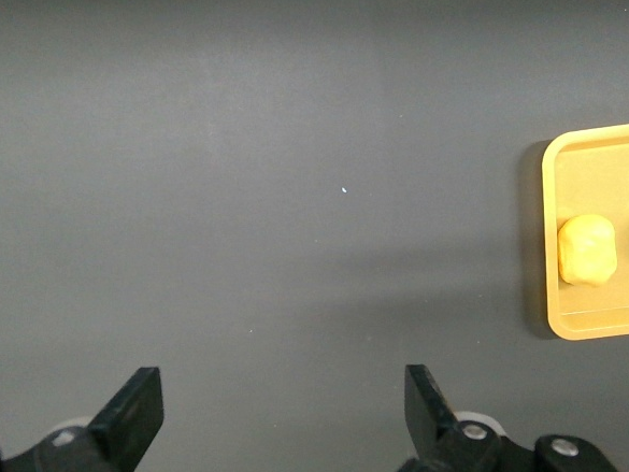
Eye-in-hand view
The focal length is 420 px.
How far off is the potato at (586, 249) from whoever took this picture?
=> 49.4 cm, roughly.
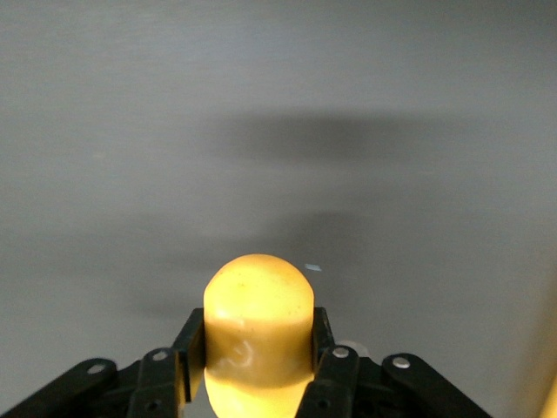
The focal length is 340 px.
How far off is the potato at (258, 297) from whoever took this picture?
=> 14.1 cm, roughly.
